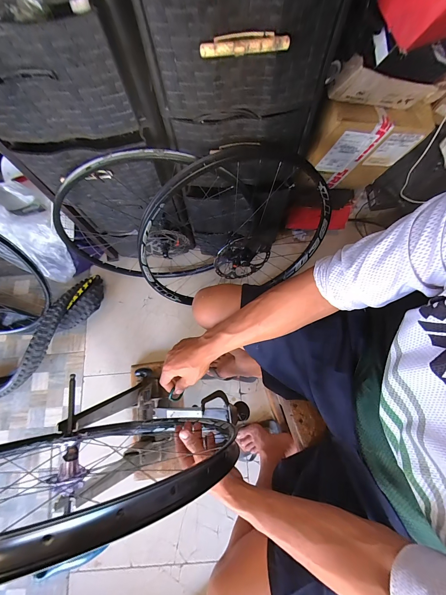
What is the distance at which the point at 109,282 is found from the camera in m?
1.081

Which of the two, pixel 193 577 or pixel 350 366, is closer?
pixel 350 366

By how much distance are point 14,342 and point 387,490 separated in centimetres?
128.6

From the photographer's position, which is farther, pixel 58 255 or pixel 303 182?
pixel 58 255

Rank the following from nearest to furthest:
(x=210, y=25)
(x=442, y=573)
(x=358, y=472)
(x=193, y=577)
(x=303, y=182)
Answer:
(x=442, y=573) → (x=210, y=25) → (x=358, y=472) → (x=303, y=182) → (x=193, y=577)

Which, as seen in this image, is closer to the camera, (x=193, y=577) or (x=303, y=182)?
(x=303, y=182)

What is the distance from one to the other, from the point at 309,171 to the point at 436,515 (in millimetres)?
677

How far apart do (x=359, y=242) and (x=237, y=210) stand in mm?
496

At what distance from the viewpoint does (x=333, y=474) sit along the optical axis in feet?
1.523

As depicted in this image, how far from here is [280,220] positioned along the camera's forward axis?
35.94 inches

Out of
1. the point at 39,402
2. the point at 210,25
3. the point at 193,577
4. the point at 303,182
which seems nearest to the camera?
the point at 210,25

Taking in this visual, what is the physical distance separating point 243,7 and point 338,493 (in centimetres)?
78.2

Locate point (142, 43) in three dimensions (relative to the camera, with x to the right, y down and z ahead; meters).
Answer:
(-0.136, -0.433, 0.443)

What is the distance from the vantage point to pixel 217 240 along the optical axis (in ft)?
3.145

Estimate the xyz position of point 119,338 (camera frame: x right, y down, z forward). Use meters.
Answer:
(-0.411, 0.162, 1.029)

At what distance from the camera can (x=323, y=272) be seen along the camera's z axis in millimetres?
377

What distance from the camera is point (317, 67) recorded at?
47.9cm

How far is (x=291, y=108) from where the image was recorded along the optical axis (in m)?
0.537

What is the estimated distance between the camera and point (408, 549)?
0.283 m

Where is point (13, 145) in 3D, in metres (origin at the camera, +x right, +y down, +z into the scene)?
(-0.452, -0.328, 0.562)

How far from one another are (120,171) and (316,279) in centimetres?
51.7

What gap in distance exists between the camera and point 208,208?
77.6 centimetres

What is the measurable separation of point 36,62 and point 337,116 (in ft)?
1.965
